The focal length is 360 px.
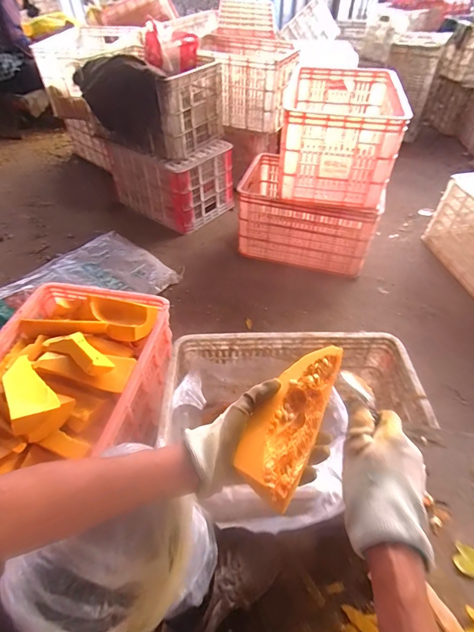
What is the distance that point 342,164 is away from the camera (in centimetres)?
108.4

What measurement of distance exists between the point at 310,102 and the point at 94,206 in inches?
42.59

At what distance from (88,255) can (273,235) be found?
0.758 m

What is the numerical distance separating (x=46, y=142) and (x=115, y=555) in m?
2.418

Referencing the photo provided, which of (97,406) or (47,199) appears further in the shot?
(47,199)

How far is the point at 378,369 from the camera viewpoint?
0.890m

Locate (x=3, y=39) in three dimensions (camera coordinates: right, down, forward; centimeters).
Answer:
(-124.3, -146.9, 189.3)

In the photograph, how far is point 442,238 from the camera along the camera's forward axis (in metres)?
1.482

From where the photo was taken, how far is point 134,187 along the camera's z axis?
167.2 cm

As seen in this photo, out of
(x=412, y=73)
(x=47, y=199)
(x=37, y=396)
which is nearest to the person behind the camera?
(x=37, y=396)

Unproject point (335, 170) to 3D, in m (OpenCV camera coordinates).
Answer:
(0.306, -0.450, 1.104)

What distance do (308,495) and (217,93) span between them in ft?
5.025

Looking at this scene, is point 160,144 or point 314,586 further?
point 160,144

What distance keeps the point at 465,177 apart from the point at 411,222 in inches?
13.04

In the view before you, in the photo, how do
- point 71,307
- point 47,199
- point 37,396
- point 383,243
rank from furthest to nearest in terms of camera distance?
point 47,199, point 383,243, point 71,307, point 37,396

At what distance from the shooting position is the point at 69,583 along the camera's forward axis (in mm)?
346

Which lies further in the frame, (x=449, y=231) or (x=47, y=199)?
(x=47, y=199)

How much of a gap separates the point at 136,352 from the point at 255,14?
7.630ft

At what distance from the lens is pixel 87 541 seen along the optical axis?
0.365 meters

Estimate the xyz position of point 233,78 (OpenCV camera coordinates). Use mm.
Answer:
(-16, -1003, 1506)

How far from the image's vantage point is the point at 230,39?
1812mm

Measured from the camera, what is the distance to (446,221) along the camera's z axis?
4.801 ft

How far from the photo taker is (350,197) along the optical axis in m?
1.161
